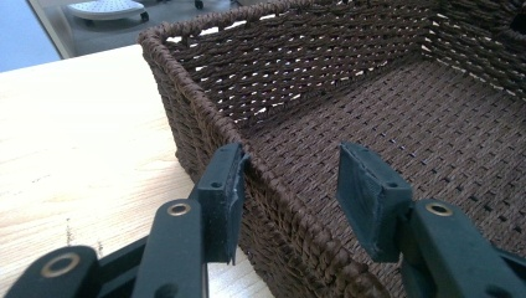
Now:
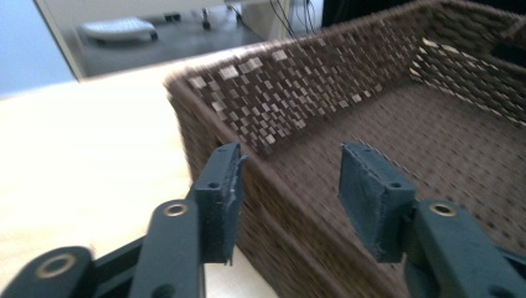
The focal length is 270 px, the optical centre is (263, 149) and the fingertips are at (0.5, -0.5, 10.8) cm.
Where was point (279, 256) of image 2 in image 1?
[272, 251]
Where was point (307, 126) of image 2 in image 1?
[300, 96]
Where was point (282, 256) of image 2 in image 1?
[275, 252]
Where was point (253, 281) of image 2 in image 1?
[249, 277]
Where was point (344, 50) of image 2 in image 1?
[345, 18]
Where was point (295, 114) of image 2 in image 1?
[289, 87]
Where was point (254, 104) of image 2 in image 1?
[244, 73]
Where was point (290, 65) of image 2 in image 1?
[283, 31]
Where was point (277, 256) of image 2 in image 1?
[270, 251]
